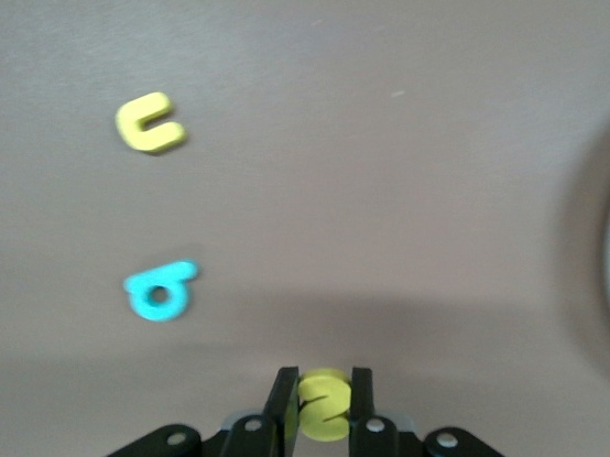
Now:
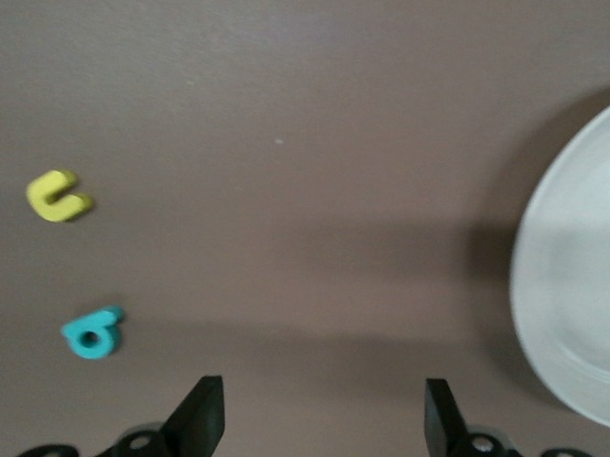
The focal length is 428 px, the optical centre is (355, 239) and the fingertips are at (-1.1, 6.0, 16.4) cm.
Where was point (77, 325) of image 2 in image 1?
[146, 277]
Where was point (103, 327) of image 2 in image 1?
[176, 282]
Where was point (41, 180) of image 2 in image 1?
[137, 102]
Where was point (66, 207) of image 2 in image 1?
[158, 137]
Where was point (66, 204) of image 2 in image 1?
[158, 133]
